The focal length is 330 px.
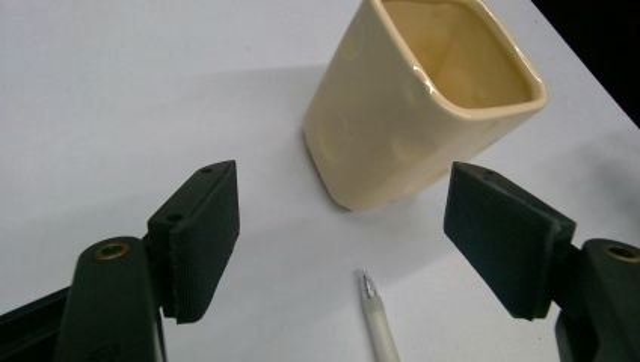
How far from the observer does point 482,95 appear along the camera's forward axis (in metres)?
0.187

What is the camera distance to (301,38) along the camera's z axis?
0.271 meters

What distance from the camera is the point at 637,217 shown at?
337mm

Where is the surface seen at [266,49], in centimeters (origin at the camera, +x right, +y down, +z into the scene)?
(-4.1, -10.3, 25.3)

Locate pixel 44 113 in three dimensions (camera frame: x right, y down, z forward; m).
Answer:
(-0.152, -0.037, 0.180)

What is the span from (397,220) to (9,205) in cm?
21.5

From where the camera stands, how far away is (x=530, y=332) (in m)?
0.226

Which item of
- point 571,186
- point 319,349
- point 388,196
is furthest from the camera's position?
point 571,186

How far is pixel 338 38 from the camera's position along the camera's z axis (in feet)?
0.944

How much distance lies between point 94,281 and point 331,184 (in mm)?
154

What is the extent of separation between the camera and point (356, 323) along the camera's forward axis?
0.187 meters

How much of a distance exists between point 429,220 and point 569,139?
241 millimetres

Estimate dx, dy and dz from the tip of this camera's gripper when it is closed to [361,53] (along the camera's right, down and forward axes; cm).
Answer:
(1.0, -6.2, 4.3)

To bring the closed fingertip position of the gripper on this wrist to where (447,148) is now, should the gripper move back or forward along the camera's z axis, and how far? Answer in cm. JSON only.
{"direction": "forward", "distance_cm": 3.8}

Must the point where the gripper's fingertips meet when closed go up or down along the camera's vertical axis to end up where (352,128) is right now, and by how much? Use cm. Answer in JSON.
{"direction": "up", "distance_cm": 3.0}

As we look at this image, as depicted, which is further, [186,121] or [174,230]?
[186,121]

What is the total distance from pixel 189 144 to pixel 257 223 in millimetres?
65

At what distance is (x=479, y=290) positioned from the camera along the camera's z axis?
22.6 centimetres

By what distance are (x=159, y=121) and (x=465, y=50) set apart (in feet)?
0.618

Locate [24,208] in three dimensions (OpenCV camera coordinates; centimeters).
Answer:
(-14.3, 1.3, 15.7)

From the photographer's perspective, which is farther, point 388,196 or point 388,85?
point 388,196

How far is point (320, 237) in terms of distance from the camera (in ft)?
0.664

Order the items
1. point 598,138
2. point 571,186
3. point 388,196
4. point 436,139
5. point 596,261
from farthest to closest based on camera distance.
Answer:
point 598,138, point 571,186, point 388,196, point 436,139, point 596,261

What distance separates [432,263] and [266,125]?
5.78 inches

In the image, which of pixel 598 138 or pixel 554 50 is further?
pixel 554 50

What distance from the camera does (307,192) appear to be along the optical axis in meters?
0.213

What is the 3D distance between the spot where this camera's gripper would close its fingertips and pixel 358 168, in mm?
69
